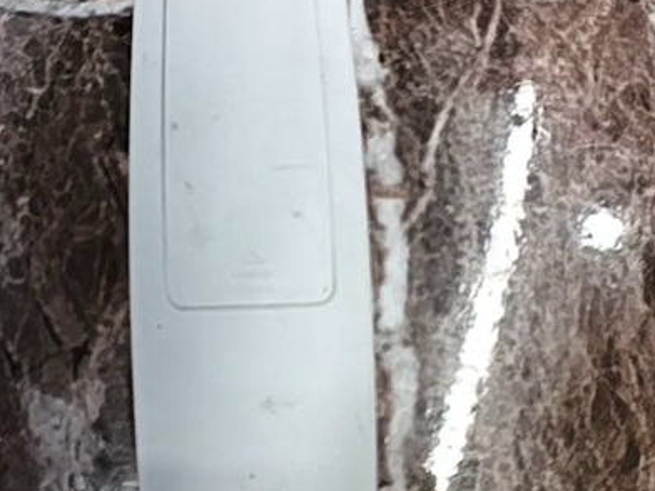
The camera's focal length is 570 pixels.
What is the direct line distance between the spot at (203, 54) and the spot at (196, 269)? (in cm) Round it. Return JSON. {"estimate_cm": 3}
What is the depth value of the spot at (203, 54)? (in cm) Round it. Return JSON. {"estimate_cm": 8}
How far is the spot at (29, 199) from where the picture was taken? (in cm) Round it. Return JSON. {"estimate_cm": 10}
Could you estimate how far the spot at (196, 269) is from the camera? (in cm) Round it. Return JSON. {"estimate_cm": 8}
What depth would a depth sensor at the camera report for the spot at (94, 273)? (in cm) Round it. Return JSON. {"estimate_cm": 10}
